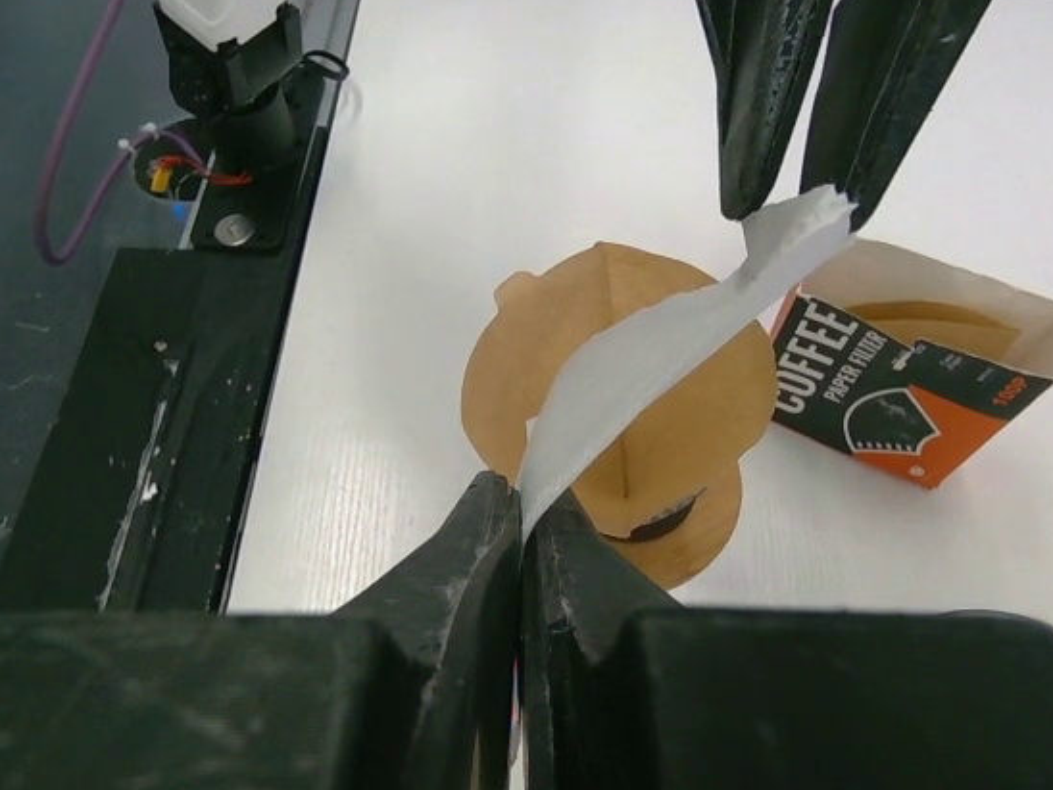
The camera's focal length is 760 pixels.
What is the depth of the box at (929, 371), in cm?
38.9
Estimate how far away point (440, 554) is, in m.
0.10
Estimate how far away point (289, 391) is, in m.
0.51
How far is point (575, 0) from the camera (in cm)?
71.8
